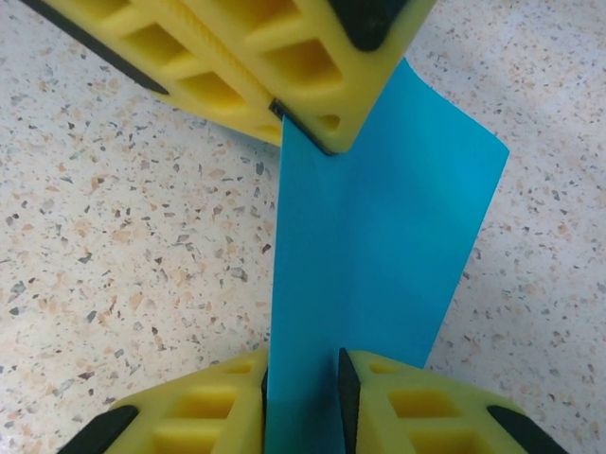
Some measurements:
Determine the distance from point (304, 384) to point (169, 200). Measure in centimeters. Digits only. -> 7.1
Please tell me the depth of point (573, 112) as seen from the camera. Measure in centimeters. Digits only. -> 17.7
Tell me the distance between the camera and point (405, 114). Measure in centimeters. Digits only. -> 14.3
Please report the distance between the lens and point (503, 186). Measure in centimeters. Digits only. -> 15.0
